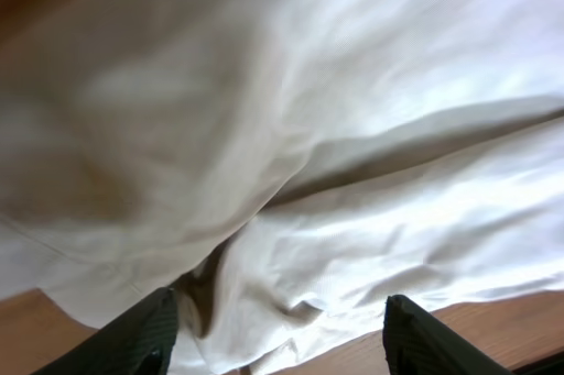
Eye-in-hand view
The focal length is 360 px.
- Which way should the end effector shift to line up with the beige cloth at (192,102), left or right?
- I'd say left.
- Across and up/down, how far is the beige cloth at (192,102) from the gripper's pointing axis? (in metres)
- Go 0.035 m to the left and 0.039 m up.
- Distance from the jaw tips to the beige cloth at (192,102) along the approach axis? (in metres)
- Estimated 0.068 m.
